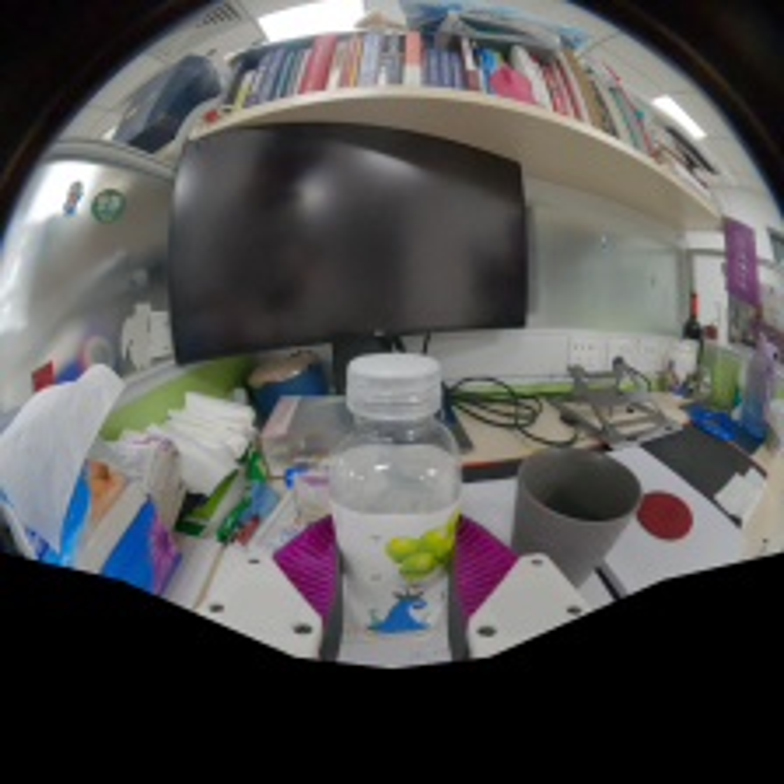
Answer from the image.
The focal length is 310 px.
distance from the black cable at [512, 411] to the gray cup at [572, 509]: 35.5 centimetres.
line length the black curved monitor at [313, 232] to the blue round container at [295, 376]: 21.7 centimetres.
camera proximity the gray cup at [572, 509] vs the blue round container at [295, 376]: The gray cup.
